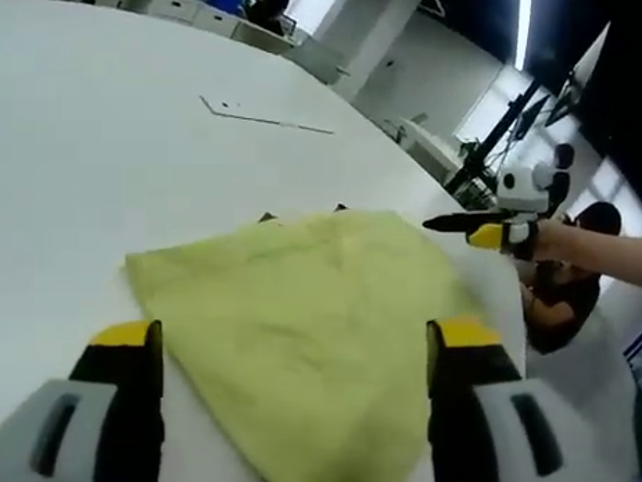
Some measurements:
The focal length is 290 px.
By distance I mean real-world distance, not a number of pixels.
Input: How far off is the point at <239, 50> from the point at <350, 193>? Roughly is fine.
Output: Roughly 25 inches.
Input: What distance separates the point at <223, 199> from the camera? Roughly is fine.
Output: Roughly 9 inches.
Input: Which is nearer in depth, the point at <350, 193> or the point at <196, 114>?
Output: The point at <196, 114>.
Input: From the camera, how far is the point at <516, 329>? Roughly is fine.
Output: Roughly 17 inches.
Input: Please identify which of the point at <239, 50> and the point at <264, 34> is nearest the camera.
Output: The point at <239, 50>.
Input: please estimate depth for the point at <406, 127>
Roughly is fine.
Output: Roughly 88 inches.
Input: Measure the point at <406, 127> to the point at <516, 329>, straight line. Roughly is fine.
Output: Roughly 85 inches.
